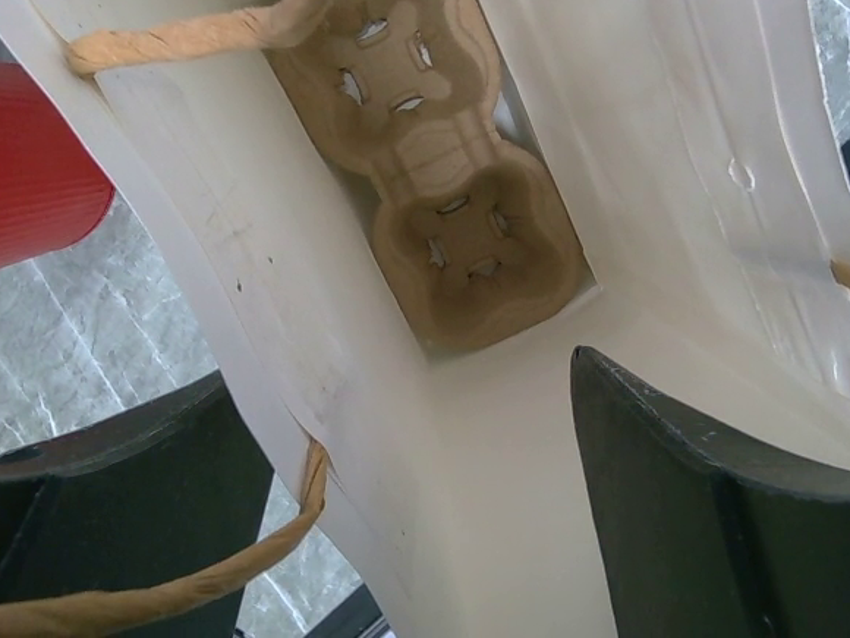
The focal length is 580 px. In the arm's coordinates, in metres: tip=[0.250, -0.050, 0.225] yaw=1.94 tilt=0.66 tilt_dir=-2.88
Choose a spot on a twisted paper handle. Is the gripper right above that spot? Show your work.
Twisted paper handle: at (85, 615)
Spot straight below the gripper: (419, 246)
Offset right in the image ≈ -0.046 m
Offset up in the image ≈ -0.005 m
Image right, in the arm's axes = (cos(yaw), sin(yaw)) = (cos(1.94), sin(1.94)) = (-0.361, 0.933)
Image up, in the arm's axes = (-sin(yaw), cos(yaw)) = (-0.933, -0.361)
Move = offset right × image right + offset up × image up = -0.046 × (-0.361, 0.933) + (-0.005) × (-0.933, -0.361) = (0.021, -0.041) m
New position = tip + move = (0.250, -0.050) + (0.021, -0.041) = (0.271, -0.091) m
Length of the move = √(0.021² + (-0.041)²) = 0.046 m
Lined up (within 0.02 m)? 0.046 ≥ 0.02, so no
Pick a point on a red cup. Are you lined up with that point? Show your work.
Red cup: at (50, 194)
Spot straight below the gripper: (419, 246)
Offset right in the image ≈ -0.180 m
Offset up in the image ≈ 0.033 m
Image right, in the arm's axes = (cos(yaw), sin(yaw)) = (cos(1.94), sin(1.94)) = (-0.361, 0.933)
Image up, in the arm's axes = (-sin(yaw), cos(yaw)) = (-0.933, -0.361)
Move = offset right × image right + offset up × image up = -0.180 × (-0.361, 0.933) + 0.033 × (-0.933, -0.361) = (0.034, -0.180) m
New position = tip + move = (0.250, -0.050) + (0.034, -0.180) = (0.284, -0.230) m
Length of the move = √(0.034² + (-0.180)²) = 0.183 m
Lined up (within 0.02 m)? 0.183 ≥ 0.02, so no
